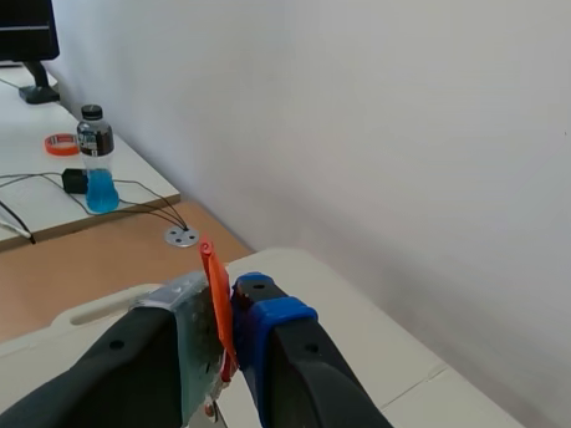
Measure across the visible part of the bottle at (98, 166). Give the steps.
Real span ≈ 22.9 cm
Endpoints: (92, 104), (104, 212)
Span in the image = √((104 − 92)² + (212 − 104)²) = 109 px
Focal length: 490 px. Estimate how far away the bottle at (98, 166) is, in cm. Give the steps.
Depth = focal length × real span / span in the image = 490 × 22.9 / 109 = 102.9 cm
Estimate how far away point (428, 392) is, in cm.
51.1
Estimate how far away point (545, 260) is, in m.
0.56
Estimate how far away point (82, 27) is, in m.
1.32
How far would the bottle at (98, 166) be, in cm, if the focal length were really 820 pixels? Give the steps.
Depth = focal length × real span / span in the image = 820 × 22.9 / 109 = 172.3 cm
